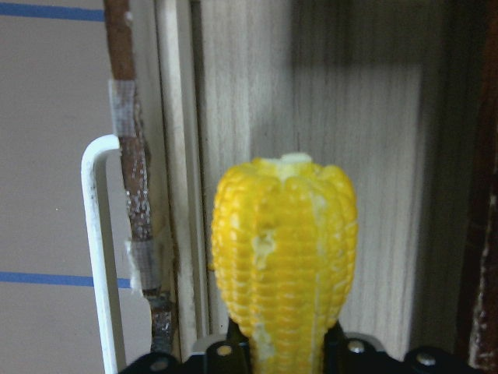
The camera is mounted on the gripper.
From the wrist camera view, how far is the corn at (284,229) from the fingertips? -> That's about 69 mm.
